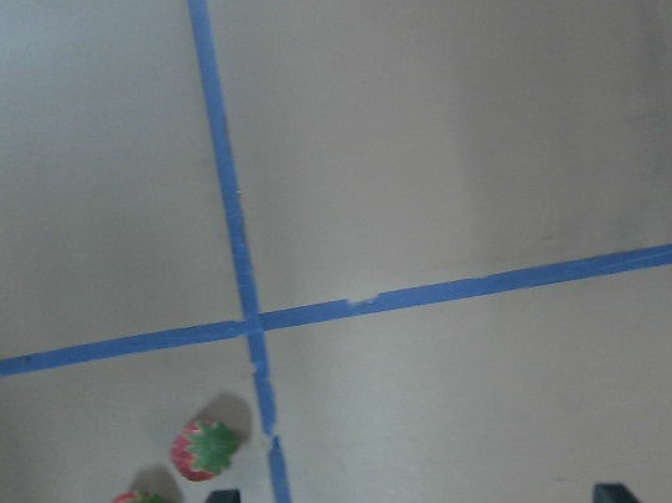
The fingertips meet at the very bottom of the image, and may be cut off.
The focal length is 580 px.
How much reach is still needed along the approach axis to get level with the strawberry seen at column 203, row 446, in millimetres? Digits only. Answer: 142
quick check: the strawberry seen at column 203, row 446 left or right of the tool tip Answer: left
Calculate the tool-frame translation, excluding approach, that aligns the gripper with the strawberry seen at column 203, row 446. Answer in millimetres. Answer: left: 102 and down: 39
